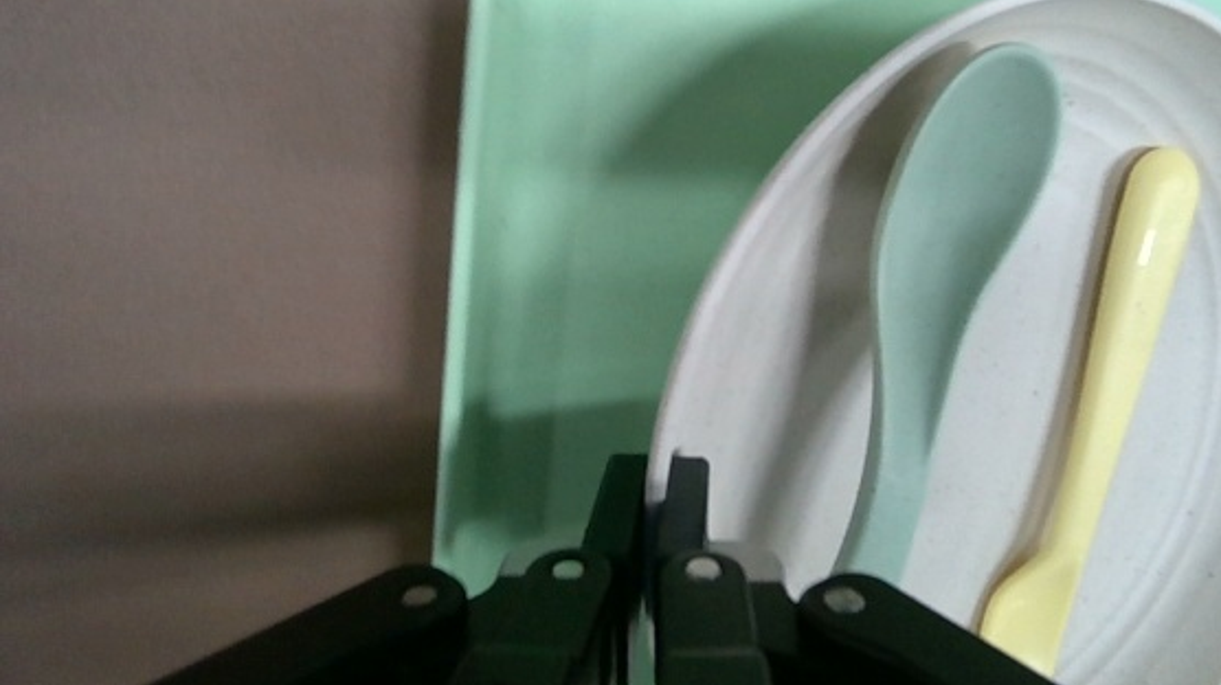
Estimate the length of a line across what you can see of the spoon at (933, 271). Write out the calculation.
True span ≈ 8.9 cm
Endpoints: (865, 460), (1016, 43)
Apparent span = √((1016 − 865)² + (460 − 43)²) = 443 px
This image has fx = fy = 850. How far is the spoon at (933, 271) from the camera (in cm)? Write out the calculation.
Distance from the camera = focal length × true span ÷ apparent span = 850 × 8.9 ÷ 443 = 17.1 cm
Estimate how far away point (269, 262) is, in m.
0.15
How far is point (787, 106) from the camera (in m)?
0.18
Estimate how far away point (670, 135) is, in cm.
17.1
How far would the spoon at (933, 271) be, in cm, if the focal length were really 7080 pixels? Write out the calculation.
Distance from the camera = focal length × true span ÷ apparent span = 7080 × 8.9 ÷ 443 = 142.2 cm
